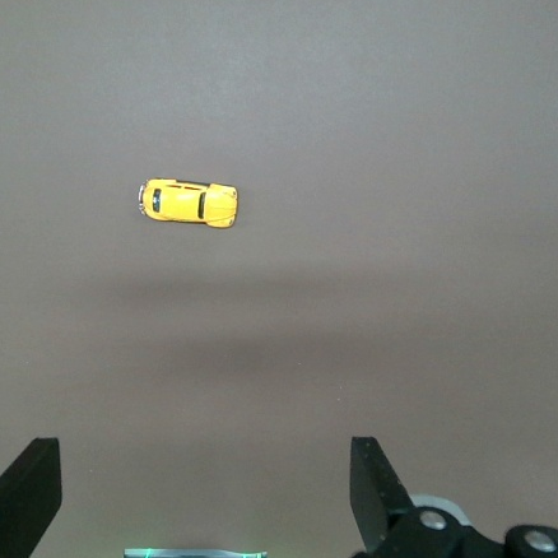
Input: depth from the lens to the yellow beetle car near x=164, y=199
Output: 0.535 meters
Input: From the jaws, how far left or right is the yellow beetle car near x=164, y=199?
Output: left: 0.070 meters
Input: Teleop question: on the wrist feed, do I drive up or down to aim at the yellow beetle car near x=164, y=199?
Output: up
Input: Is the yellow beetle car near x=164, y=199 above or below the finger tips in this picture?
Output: above
